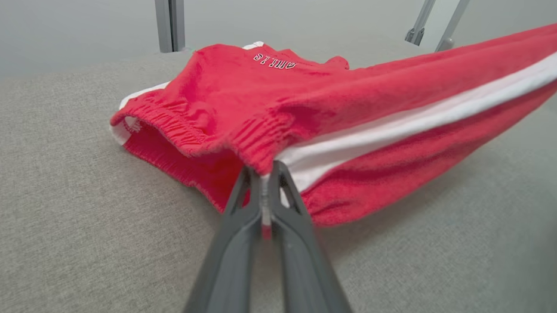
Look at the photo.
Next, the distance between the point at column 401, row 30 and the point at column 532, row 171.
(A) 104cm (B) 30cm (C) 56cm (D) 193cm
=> A
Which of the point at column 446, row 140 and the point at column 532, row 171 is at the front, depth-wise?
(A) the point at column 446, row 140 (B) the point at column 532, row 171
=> A
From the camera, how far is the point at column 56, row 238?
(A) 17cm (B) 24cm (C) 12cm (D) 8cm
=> A
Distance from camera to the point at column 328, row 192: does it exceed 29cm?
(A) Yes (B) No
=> B
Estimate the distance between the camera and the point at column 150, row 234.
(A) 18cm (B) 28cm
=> A
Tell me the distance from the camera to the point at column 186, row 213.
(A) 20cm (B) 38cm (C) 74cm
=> A
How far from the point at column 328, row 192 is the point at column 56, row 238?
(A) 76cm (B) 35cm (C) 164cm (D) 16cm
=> D
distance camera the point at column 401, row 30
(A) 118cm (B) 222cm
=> A
